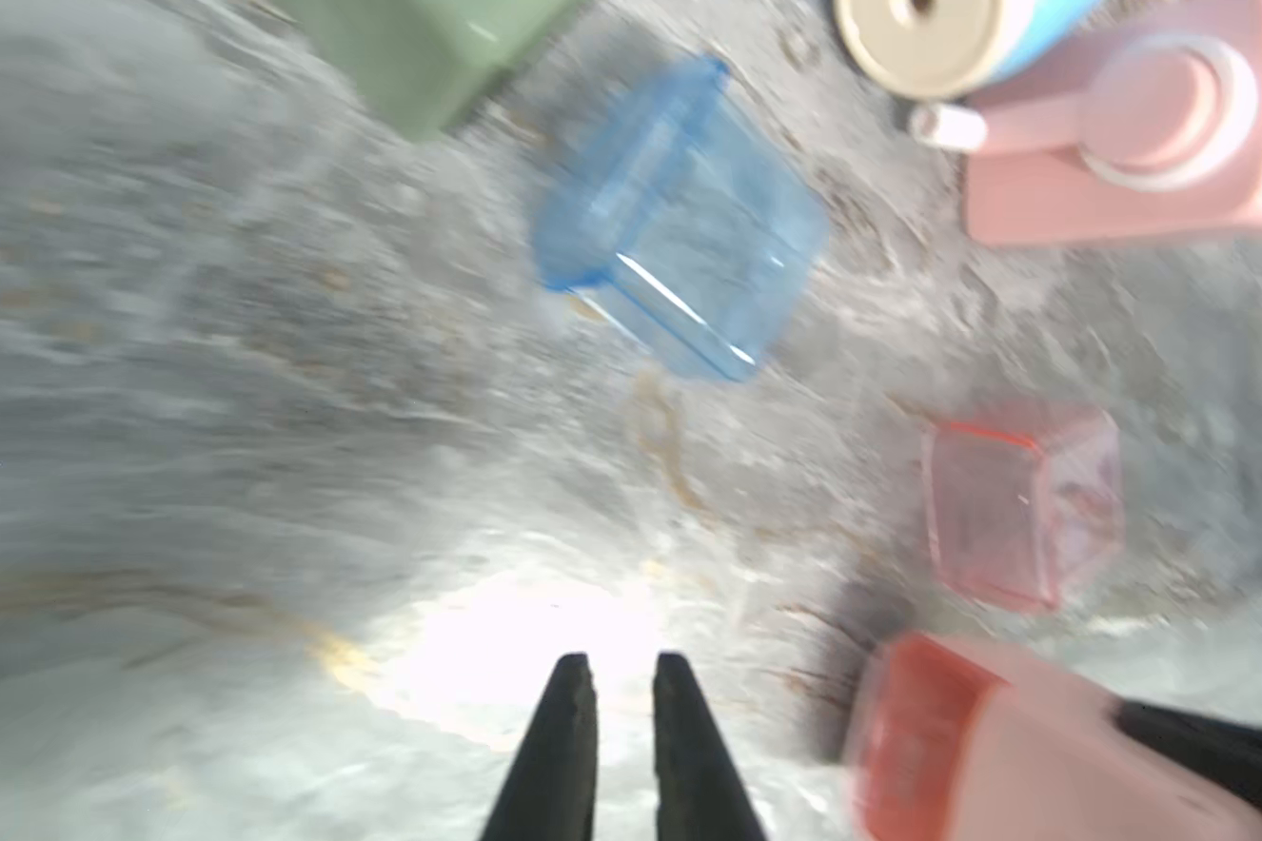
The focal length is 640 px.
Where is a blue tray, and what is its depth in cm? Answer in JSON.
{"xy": [679, 225], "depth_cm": 13.4}
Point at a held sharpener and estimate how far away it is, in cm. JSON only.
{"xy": [1059, 801], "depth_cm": 13.9}
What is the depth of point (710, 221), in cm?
13.8
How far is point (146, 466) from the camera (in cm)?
11.5
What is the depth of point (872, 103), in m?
0.195
